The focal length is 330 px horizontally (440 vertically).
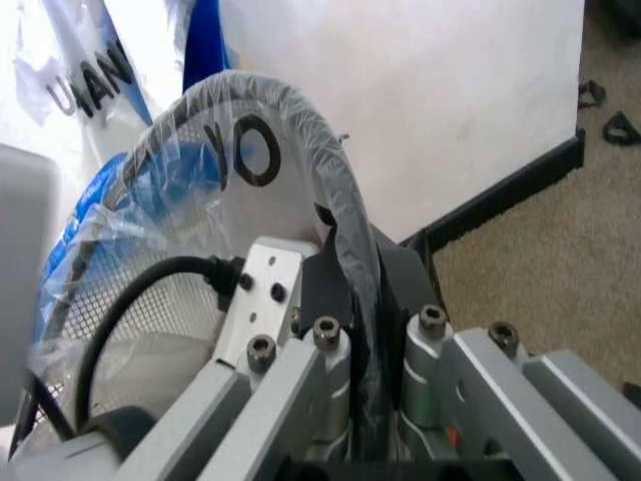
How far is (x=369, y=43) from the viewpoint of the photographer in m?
0.41

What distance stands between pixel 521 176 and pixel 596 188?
0.11m

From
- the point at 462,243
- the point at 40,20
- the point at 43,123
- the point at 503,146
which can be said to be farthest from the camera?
the point at 462,243

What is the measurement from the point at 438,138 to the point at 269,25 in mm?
270

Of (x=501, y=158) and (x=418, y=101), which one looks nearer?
(x=418, y=101)

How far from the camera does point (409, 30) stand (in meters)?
0.41

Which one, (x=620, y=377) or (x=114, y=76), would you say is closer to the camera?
(x=114, y=76)

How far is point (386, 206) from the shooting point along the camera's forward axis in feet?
1.74

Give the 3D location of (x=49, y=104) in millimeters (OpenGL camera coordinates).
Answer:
(-303, 118, -365)

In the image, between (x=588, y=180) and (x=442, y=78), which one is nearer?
(x=442, y=78)

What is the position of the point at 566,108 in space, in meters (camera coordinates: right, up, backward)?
(0.387, 0.157, -0.499)

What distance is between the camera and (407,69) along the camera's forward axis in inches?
16.92

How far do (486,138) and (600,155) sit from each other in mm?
221

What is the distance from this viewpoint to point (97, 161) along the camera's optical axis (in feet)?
1.25

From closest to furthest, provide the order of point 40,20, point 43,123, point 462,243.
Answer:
point 40,20 → point 43,123 → point 462,243

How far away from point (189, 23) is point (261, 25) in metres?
0.10

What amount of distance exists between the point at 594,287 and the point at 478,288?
0.15 m

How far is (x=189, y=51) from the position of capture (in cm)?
31.1

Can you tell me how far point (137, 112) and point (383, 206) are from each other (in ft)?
1.17

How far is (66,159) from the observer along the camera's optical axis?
0.40 meters

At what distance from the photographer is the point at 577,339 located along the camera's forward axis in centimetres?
42.5

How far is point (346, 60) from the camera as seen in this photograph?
0.41 m

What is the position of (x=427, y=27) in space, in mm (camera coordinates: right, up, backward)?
(139, 205, -409)
